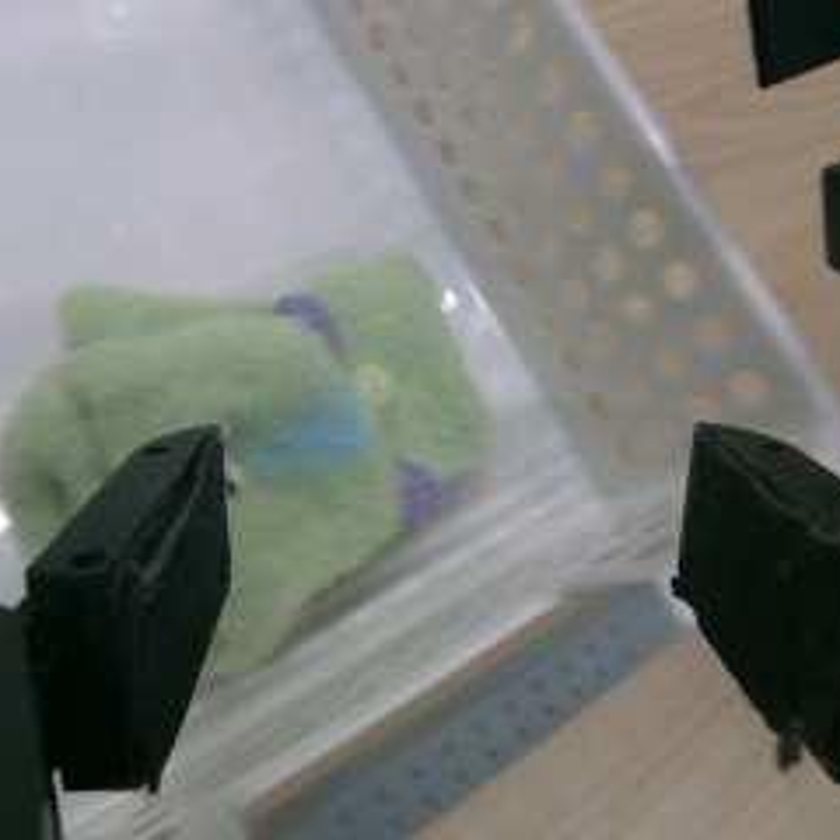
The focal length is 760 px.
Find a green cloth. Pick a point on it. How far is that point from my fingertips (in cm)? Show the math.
Where the fingertips would meet: at (468, 463), depth ≈ 11.2 cm
Green cloth: at (323, 372), depth ≈ 16.7 cm
Forward = object depth - fingertip depth = 16.7 - 11.2 = 5.5 cm
Right of the fingertips ≈ -2.6 cm
Down from the fingertips ≈ -1.7 cm
Distance = sqrt(forward^2 + right^2 + down^2) = sqrt(5.5^2 + (-2.6)^2 + (-1.7)^2) = 6.3 cm
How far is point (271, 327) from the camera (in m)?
0.161
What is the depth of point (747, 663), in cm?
8.3
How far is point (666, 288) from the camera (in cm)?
18.3
